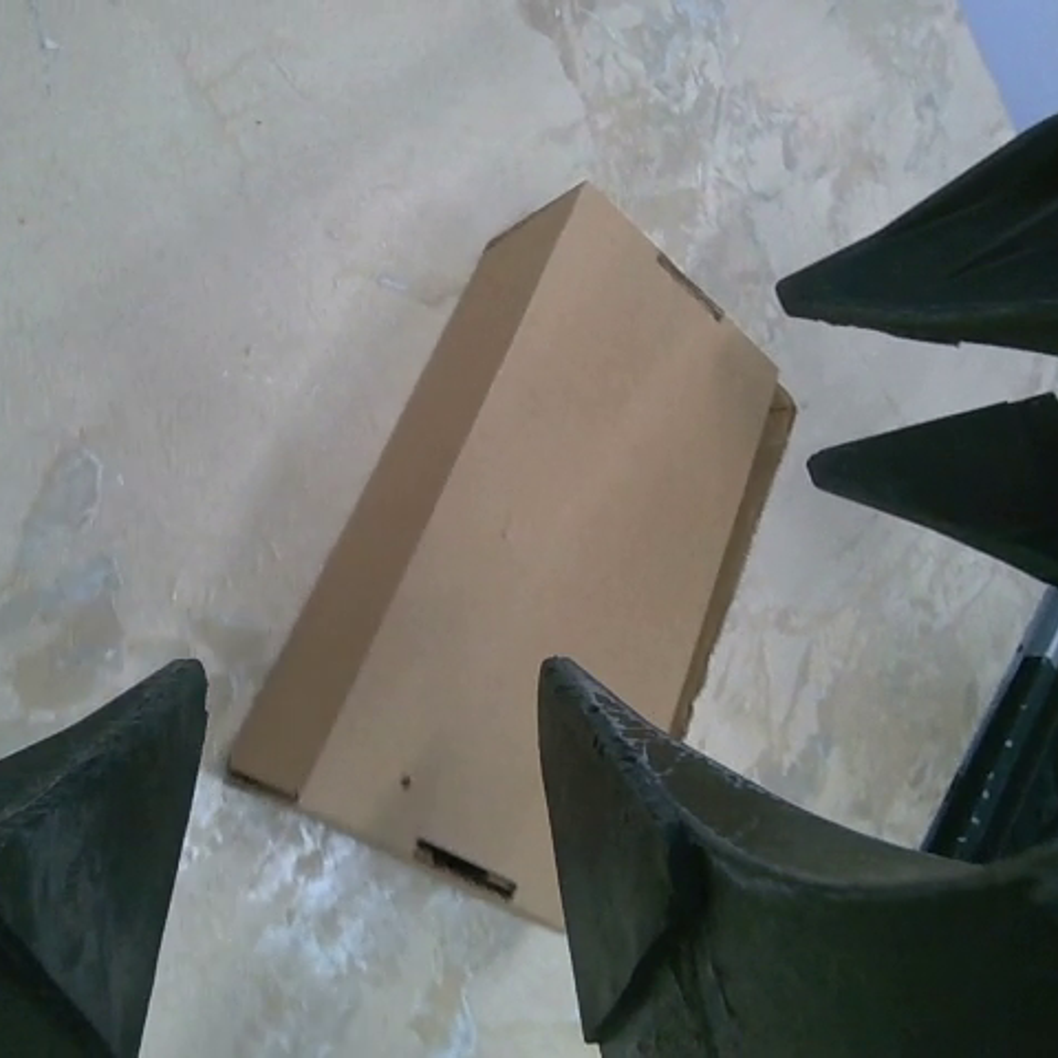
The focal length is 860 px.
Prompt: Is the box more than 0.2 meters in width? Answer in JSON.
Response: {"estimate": false}

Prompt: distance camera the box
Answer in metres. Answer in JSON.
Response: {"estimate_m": 0.22}

